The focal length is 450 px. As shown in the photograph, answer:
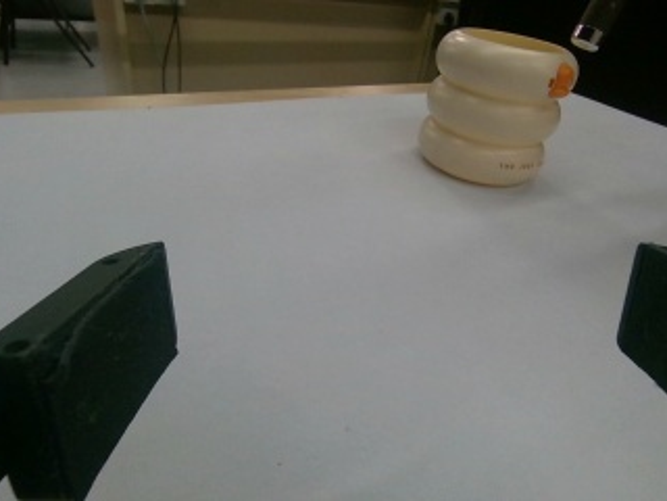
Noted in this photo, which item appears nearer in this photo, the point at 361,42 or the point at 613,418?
the point at 613,418

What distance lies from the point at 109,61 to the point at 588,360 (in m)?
1.81

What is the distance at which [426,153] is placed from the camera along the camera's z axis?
0.36 meters

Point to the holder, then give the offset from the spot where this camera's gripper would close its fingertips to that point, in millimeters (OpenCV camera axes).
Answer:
[495,107], offset (99, -106, 200)

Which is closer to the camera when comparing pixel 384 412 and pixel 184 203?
pixel 384 412

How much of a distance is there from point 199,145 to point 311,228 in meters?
0.14

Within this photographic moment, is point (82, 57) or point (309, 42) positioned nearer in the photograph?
point (309, 42)

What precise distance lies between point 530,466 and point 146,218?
0.22 metres

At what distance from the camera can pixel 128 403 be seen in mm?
74

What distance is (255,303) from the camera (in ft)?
0.68

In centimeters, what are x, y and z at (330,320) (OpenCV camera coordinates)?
(-0.1, 3.1, 20.4)

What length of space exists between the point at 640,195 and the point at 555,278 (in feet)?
0.61

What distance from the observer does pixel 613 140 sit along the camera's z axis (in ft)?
1.57

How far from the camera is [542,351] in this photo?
0.20 meters

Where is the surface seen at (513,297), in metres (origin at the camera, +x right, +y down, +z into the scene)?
(0.094, 0.024, 0.232)

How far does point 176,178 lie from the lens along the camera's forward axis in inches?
11.64

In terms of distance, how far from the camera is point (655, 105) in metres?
0.71

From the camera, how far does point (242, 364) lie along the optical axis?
0.18 metres
